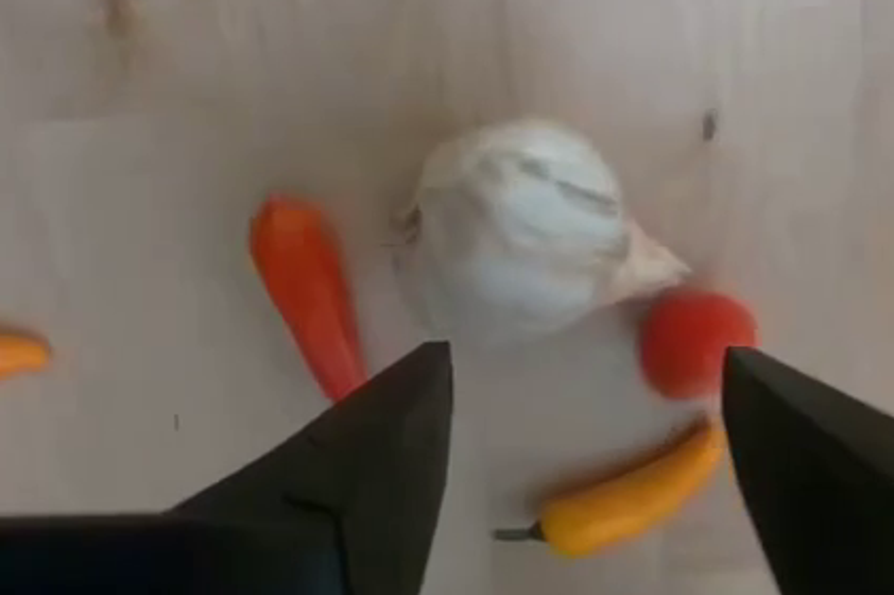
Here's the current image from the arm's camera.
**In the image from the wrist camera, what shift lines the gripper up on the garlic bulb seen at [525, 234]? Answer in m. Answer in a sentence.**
To face the garlic bulb seen at [525, 234] head-on, the hand should translate 0.011 m left and 0.017 m up.

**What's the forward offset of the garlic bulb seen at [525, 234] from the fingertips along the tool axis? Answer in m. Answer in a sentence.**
The axial distance from the jaws to the garlic bulb seen at [525, 234] is 0.019 m.

